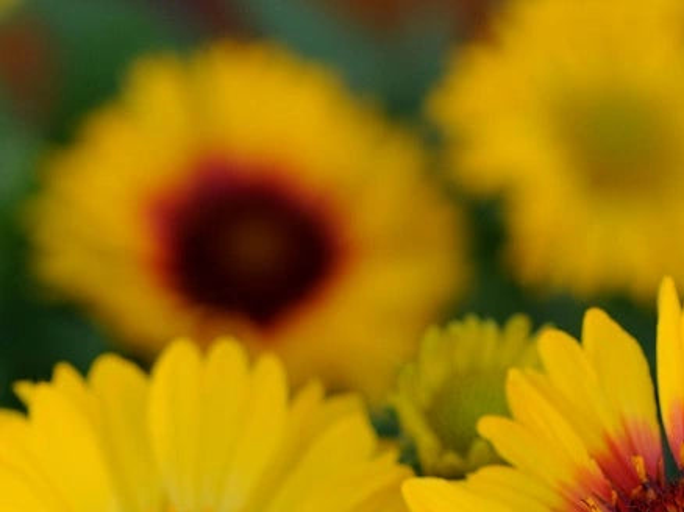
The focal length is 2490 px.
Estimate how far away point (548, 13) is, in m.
0.470
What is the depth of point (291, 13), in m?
0.539
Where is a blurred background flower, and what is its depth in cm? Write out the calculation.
Position in the image: (252, 216)
Opposite edges: (49, 163), (461, 275)
Apparent size = sqrt((461 - 49)^2 + (275 - 163)^2) = 427 px
Actual size: about 7.6 cm
Depth = focal length * actual size / apparent size = 2490 * 7.6 / 427 = 44.3 cm
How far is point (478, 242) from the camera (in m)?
0.480
